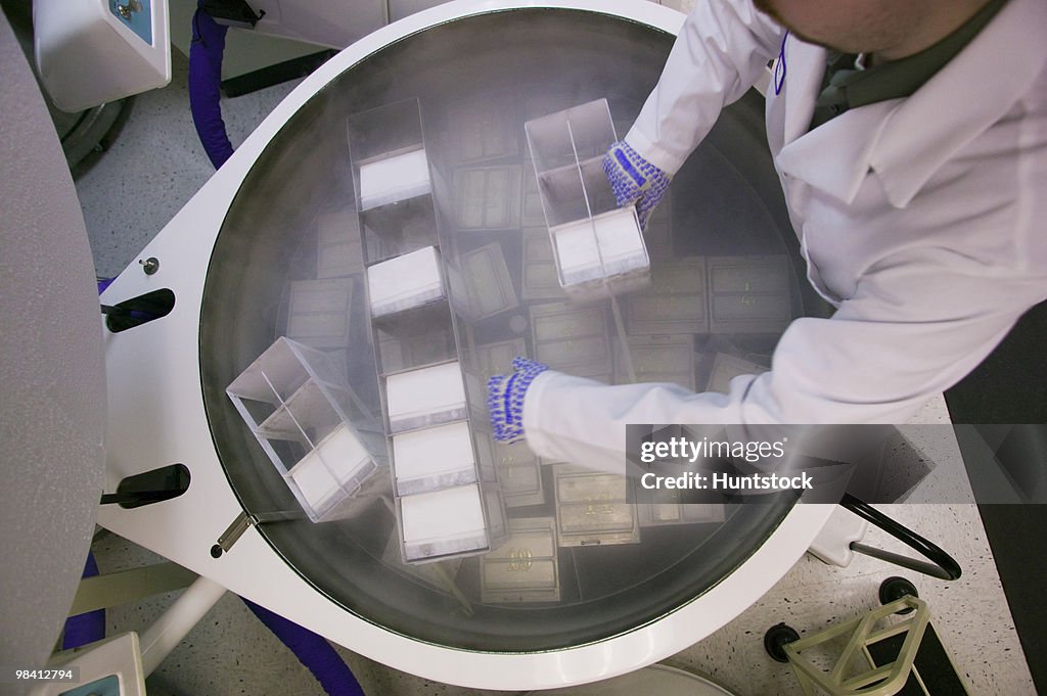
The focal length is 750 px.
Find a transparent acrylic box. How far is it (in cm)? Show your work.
Location: (585, 202)
Opposite edges: (560, 112), (610, 292)
Span in pixels = √((610 − 560)² + (292 − 112)²) = 187 px
Physical span ≈ 25.8 cm
Distance = focal length × physical span / span in pixels = 750 × 25.8 / 187 = 103.5 cm
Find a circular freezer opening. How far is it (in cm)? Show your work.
Location: (467, 172)
Opposite edges: (483, 14), (493, 648)
Span in pixels = √((493 − 483)² + (648 − 14)²) = 634 px
Physical span ≈ 94.4 cm
Distance = focal length × physical span / span in pixels = 750 × 94.4 / 634 = 111.7 cm
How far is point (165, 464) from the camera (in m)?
1.007
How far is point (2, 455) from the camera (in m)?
0.677
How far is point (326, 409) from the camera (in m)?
0.997
